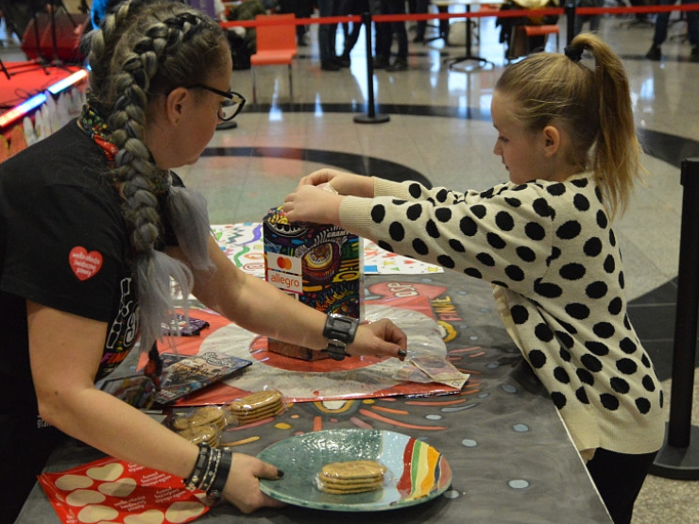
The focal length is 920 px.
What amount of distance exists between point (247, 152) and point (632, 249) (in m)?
3.21

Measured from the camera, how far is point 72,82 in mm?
6570

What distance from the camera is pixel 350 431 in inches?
53.9

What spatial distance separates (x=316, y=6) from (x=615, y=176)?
37.5 ft

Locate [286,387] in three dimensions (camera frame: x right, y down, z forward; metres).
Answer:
(-0.11, 0.22, 1.58)

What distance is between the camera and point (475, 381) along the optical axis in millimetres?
1584

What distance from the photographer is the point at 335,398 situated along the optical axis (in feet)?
5.02

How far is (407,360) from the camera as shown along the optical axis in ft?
5.48

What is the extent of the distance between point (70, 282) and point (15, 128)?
414cm

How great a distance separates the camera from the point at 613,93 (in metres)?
1.56

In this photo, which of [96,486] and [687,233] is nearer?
[96,486]

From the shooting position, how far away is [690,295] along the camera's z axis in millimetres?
2423

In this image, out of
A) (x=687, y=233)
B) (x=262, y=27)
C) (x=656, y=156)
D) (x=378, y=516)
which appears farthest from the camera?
(x=262, y=27)

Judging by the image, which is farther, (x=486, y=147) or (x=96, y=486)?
(x=486, y=147)

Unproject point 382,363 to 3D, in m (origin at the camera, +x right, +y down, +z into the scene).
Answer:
(0.06, 0.18, 1.69)

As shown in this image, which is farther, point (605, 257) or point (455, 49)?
point (455, 49)

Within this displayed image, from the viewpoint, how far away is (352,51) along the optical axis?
13.2m

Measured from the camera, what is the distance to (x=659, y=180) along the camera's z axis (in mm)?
5691

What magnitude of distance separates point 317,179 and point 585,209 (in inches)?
20.8

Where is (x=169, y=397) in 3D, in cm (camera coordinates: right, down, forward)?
(-30, 22, 152)

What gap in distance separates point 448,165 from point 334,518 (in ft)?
16.6

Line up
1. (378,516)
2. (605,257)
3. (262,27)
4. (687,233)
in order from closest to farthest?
(378,516) → (605,257) → (687,233) → (262,27)

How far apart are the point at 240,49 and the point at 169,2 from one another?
958 cm
